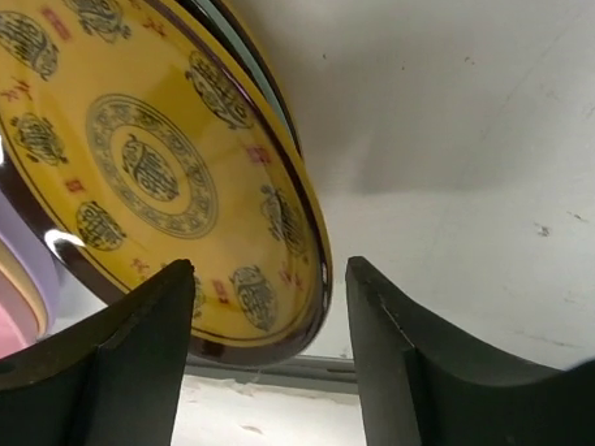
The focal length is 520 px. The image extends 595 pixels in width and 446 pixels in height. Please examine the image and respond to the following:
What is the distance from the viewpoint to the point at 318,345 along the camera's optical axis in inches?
9.65

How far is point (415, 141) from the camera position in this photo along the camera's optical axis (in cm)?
14.2

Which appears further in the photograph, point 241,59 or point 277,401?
point 277,401

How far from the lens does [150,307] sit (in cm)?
10.3

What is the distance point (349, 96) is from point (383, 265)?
6.9cm

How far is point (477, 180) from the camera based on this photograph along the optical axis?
0.471ft

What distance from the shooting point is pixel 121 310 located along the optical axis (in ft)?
0.33

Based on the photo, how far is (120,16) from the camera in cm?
12.8

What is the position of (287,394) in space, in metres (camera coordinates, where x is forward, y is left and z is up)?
(0.293, 0.006, -0.096)

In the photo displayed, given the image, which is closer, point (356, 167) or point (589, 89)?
point (589, 89)

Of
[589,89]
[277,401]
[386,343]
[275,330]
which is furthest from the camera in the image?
[277,401]

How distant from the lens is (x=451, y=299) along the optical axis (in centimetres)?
18.4

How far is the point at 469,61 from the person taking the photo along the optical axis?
0.12 metres

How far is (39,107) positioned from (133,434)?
0.12m

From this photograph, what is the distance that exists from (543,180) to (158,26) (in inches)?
4.20

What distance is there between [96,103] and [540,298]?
154 millimetres

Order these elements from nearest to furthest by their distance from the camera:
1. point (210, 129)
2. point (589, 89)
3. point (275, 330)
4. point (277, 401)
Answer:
point (589, 89)
point (210, 129)
point (275, 330)
point (277, 401)

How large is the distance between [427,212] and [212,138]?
0.07 m

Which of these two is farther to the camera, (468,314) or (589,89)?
(468,314)

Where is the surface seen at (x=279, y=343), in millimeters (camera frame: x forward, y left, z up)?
(179, 6, -41)

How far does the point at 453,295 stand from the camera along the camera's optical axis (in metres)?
0.18

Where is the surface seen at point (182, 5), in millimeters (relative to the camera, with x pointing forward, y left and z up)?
(114, 26, 49)

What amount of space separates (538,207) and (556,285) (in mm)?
33
